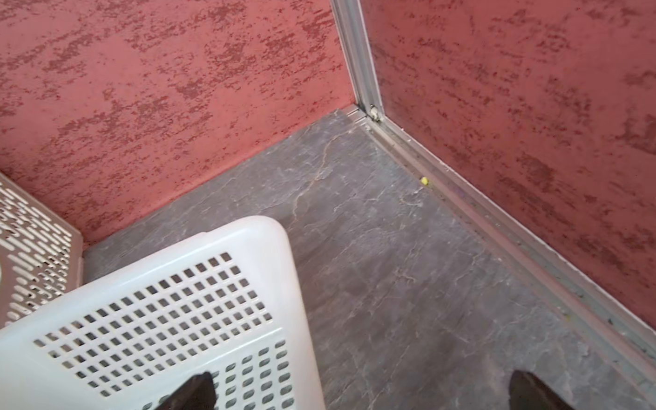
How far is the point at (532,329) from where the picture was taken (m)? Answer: 0.223 m
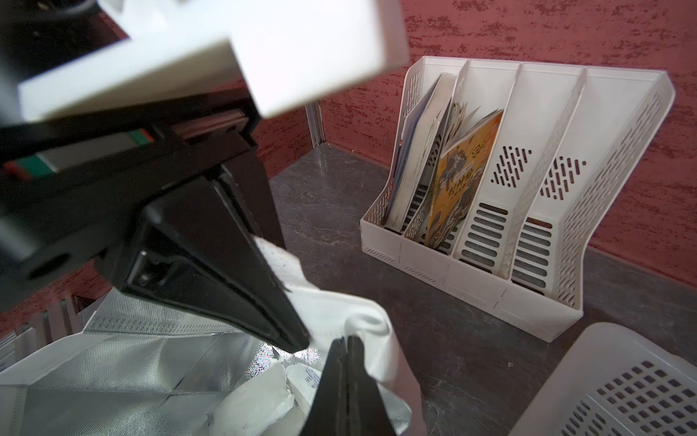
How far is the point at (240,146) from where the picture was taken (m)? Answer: 0.098 m
